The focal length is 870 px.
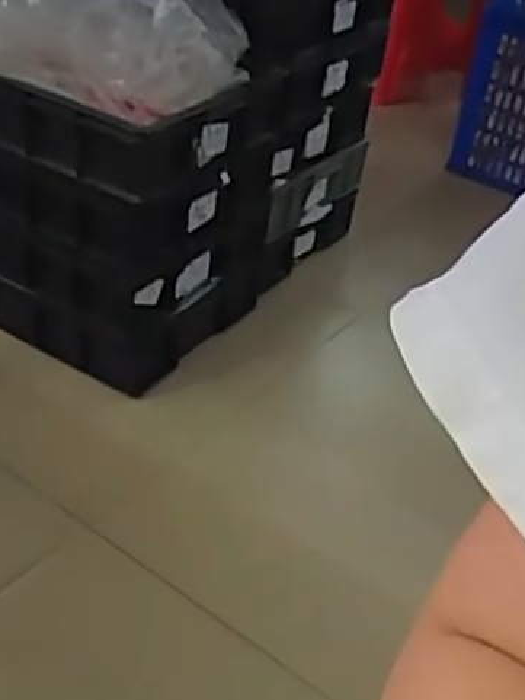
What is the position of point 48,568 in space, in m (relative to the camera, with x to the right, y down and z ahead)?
(-0.274, 0.279, 1.094)

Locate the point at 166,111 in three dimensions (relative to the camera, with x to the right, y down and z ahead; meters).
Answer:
(-0.143, -0.352, 1.293)

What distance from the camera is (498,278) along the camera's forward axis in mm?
245

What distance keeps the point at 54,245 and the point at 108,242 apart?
102 mm

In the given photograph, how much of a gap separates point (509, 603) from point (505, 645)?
0.039ft

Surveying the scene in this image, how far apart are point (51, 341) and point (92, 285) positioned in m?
0.153

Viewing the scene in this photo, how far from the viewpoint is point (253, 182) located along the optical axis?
1.592 metres

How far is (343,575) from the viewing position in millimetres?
1248

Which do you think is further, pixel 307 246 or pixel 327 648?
pixel 307 246

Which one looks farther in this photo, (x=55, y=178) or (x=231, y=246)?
(x=231, y=246)

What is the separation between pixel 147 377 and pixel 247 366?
0.656 feet

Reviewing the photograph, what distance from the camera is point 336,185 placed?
191.2 cm

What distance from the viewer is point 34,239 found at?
53.39 inches

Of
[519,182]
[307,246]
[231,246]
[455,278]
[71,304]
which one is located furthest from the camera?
[519,182]

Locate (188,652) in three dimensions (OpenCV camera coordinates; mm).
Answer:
(-81, 331, 940)

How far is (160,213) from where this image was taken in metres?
1.311

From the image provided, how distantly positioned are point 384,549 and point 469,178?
1.388m

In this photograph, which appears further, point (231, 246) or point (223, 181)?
point (231, 246)

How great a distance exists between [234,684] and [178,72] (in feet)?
2.742

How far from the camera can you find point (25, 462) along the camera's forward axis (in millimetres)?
1422

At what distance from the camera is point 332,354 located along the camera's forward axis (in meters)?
1.715

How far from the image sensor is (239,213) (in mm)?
1579

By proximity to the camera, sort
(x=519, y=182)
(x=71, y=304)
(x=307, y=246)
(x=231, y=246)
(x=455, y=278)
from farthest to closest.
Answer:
1. (x=519, y=182)
2. (x=307, y=246)
3. (x=231, y=246)
4. (x=71, y=304)
5. (x=455, y=278)
